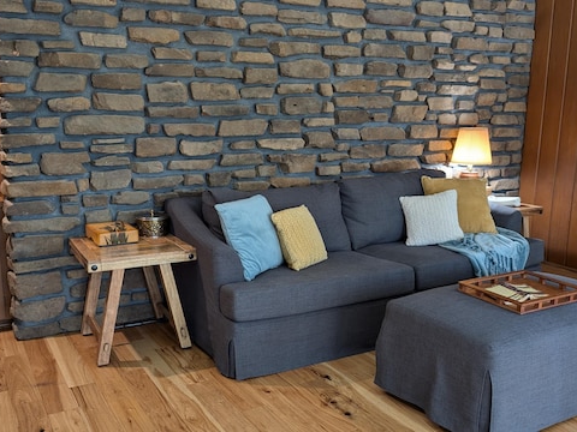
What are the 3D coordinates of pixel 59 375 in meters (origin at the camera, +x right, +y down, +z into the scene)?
(-1.11, 0.77, 2.79)

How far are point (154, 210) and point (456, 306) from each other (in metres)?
1.83

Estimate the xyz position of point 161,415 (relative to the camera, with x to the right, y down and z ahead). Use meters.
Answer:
(-0.53, 0.84, 2.44)

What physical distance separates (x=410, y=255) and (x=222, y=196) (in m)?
1.13

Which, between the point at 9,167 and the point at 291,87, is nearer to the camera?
the point at 9,167

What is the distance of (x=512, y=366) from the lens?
7.21 ft

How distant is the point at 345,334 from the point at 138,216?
137cm

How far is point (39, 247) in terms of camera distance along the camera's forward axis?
10.3ft

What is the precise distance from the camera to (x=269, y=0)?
362cm

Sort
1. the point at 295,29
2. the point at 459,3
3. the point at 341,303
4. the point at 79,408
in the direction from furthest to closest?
the point at 459,3 → the point at 295,29 → the point at 341,303 → the point at 79,408

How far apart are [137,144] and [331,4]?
1591 millimetres

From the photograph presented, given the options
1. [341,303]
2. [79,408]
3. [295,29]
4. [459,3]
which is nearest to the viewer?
[79,408]

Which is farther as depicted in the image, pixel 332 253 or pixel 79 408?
pixel 332 253

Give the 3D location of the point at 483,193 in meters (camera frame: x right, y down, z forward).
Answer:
(1.28, -0.15, 3.87)

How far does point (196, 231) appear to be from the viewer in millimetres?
3041

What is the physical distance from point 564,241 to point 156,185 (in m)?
3.24

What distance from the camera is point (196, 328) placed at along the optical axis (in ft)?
10.2

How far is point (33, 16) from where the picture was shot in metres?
2.98

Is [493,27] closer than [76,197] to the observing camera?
No

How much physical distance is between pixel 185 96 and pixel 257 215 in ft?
2.91

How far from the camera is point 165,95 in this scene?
3343mm

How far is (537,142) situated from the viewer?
4863 mm

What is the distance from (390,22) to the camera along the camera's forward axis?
4.11 m
